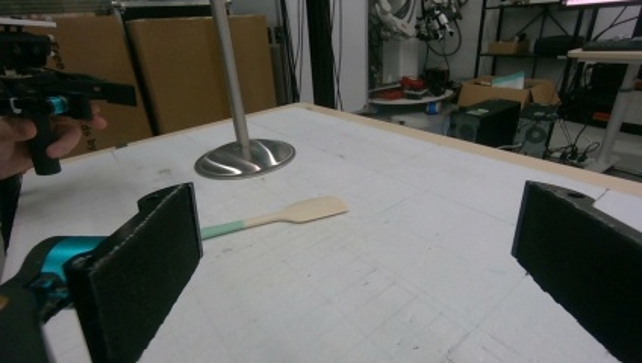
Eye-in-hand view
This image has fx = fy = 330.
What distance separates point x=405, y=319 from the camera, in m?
It's about 0.210 metres away.
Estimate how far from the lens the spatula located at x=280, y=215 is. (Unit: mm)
About 339 millimetres.
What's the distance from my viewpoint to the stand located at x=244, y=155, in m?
Estimated at 0.482 metres.
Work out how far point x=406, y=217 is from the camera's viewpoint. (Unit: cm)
31.8 centimetres, roughly.
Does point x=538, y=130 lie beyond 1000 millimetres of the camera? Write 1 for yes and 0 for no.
1
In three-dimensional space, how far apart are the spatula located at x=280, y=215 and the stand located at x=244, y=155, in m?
About 0.175 metres, straight-line.
